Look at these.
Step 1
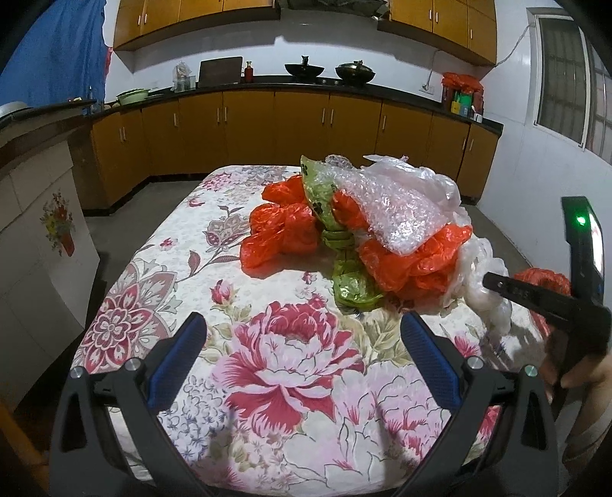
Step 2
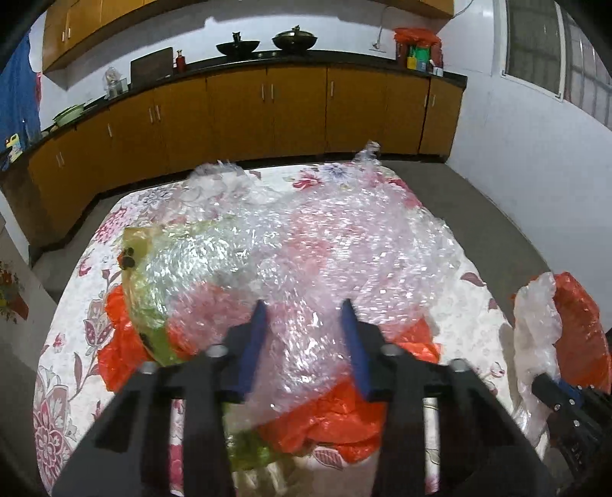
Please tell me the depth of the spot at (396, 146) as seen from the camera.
1.615 meters
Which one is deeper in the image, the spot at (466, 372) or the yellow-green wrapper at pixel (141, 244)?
The yellow-green wrapper at pixel (141, 244)
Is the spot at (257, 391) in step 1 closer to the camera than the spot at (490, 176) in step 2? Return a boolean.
True
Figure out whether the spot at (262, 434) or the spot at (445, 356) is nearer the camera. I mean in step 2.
The spot at (262, 434)
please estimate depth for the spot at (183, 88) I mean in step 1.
1.556 meters
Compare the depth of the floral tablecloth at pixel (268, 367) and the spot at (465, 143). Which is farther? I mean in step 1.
The spot at (465, 143)
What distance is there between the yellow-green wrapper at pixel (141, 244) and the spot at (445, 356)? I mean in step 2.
0.252 meters
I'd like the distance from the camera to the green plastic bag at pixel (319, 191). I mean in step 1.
0.239 meters
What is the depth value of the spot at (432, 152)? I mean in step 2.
1.681 meters
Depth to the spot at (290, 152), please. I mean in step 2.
1.539 meters
